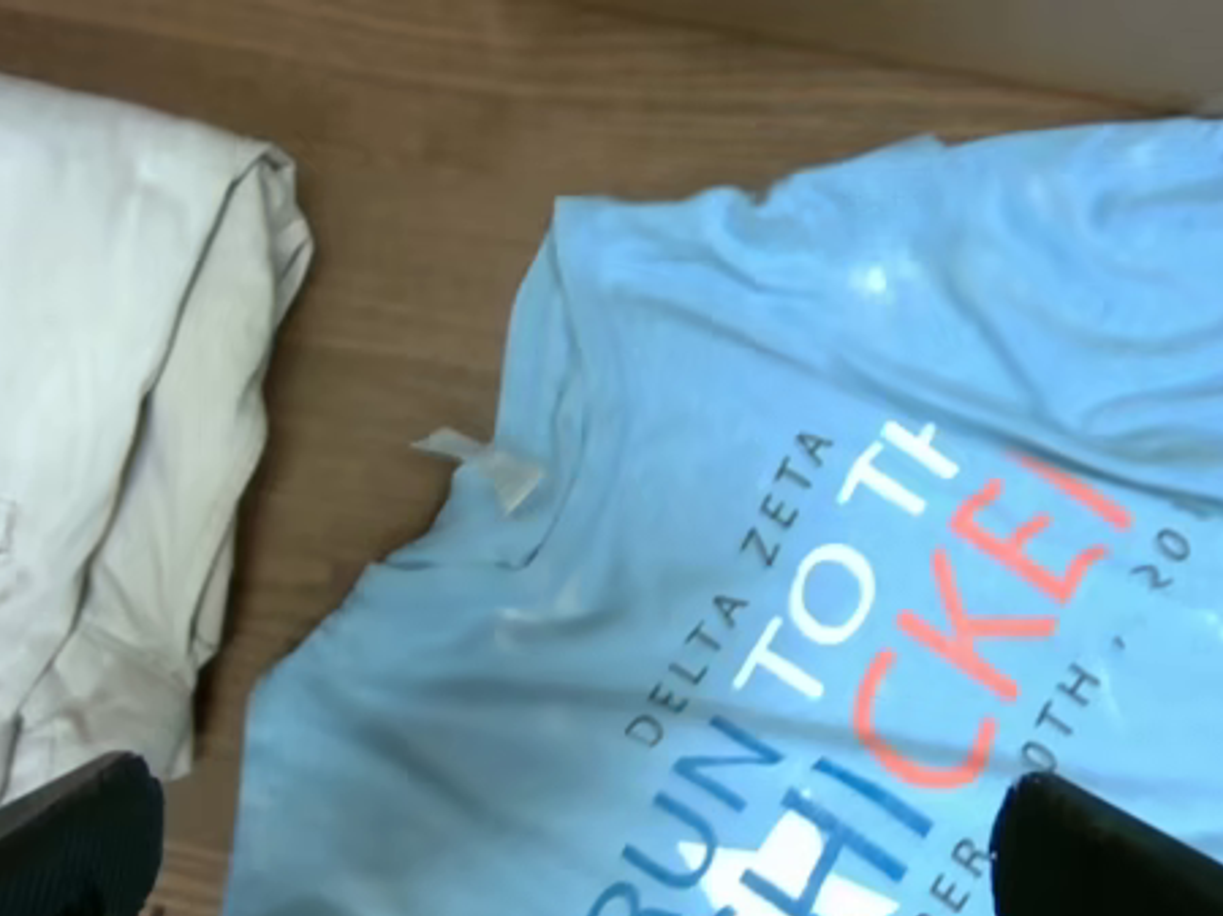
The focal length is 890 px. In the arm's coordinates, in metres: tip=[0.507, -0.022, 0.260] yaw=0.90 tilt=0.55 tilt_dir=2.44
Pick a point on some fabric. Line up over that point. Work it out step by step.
Fabric: pixel (941, 398)
Spot straight below the gripper: (569, 638)
Offset right in the image ≈ 0.152 m
Offset up in the image ≈ 0.099 m
Image right, in the arm's axes = (cos(yaw), sin(yaw)) = (cos(0.90), sin(0.90)) = (0.622, 0.783)
Image up, in the arm's axes = (-sin(yaw), cos(yaw)) = (-0.783, 0.622)
Move = offset right × image right + offset up × image up = 0.152 × (0.622, 0.783) + 0.099 × (-0.783, 0.622) = (0.017, 0.181) m
Goal = tip + move = (0.507, -0.022) + (0.017, 0.181) = (0.524, 0.159) m
Length of the move = √(0.017² + 0.181²) = 0.182 m
Lined up before the move (within 0.02 m)? 0.182 ≥ 0.02, so no
